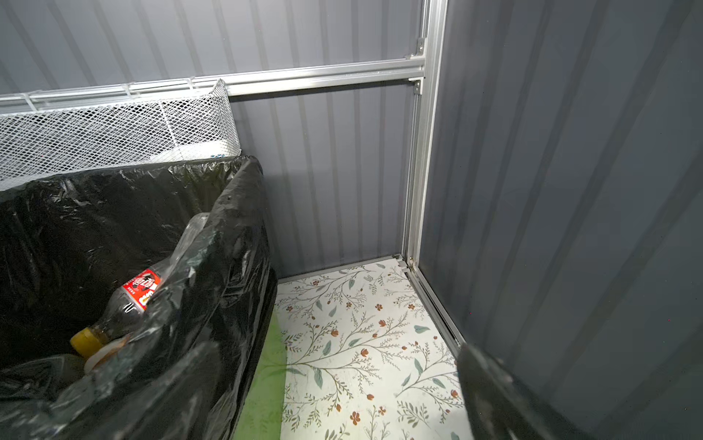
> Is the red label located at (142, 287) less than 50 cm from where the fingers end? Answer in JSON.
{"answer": true}
